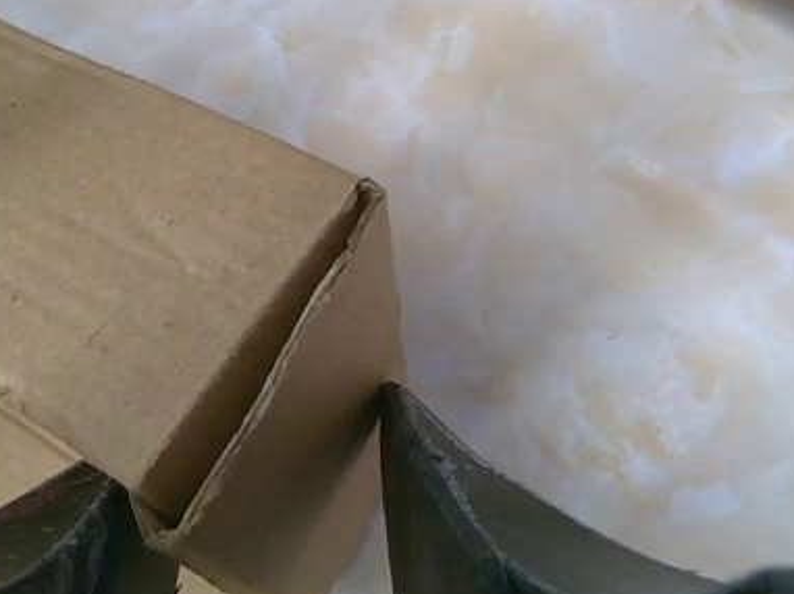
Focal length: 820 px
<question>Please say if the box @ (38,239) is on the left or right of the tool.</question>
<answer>Looks like left.</answer>
